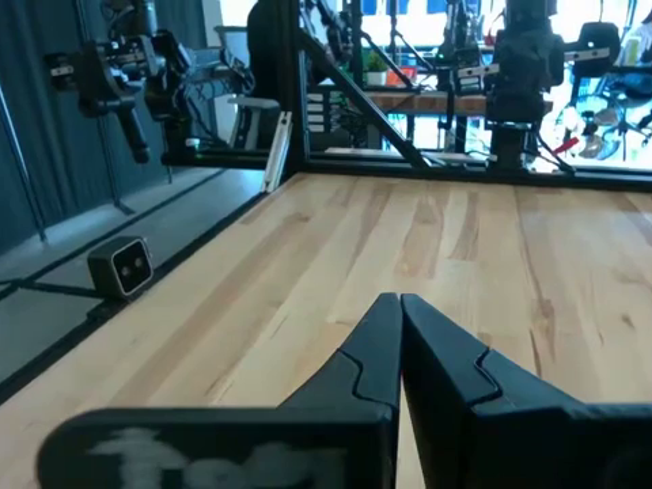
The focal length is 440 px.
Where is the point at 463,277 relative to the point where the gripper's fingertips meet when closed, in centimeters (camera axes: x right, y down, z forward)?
(12.1, 1.6, 33.4)

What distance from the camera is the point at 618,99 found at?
346.6 centimetres

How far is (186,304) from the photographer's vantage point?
425mm

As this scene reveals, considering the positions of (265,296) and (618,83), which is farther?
(618,83)

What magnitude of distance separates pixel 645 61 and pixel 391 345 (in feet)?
14.194

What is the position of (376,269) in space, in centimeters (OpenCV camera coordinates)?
(5.5, 2.7, 46.6)

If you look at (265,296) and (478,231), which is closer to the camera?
(265,296)

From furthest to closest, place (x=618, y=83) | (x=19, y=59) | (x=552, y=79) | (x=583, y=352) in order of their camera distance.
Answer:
(x=618, y=83) → (x=19, y=59) → (x=552, y=79) → (x=583, y=352)

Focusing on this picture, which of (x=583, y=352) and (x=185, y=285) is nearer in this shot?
(x=583, y=352)

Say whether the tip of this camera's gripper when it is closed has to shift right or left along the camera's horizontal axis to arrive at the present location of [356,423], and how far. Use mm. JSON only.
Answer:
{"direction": "left", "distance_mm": 18}

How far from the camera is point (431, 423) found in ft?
0.254

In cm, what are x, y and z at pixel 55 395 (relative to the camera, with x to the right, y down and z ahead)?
(-18.9, 10.6, 32.7)

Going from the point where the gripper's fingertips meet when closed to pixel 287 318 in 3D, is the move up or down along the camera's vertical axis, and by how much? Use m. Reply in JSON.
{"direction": "down", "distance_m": 0.047}

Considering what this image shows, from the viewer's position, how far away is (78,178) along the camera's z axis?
2872 mm

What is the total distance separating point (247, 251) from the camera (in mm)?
521

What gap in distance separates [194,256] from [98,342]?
0.516 ft

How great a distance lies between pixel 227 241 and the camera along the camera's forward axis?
55.2 centimetres

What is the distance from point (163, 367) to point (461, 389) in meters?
0.325

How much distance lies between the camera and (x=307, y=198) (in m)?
0.680

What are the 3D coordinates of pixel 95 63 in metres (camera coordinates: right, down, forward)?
(-0.319, -0.253, 0.643)

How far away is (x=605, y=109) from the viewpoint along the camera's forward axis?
11.351 ft

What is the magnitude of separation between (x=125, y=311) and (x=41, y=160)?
2.719 metres

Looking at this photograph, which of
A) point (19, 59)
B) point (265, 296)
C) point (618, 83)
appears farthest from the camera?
point (618, 83)

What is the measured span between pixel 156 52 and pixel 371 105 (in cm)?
38.0

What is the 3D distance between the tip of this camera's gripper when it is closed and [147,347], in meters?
0.316

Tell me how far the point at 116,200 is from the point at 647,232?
3.154m

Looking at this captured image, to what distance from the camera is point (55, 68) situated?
0.660 metres
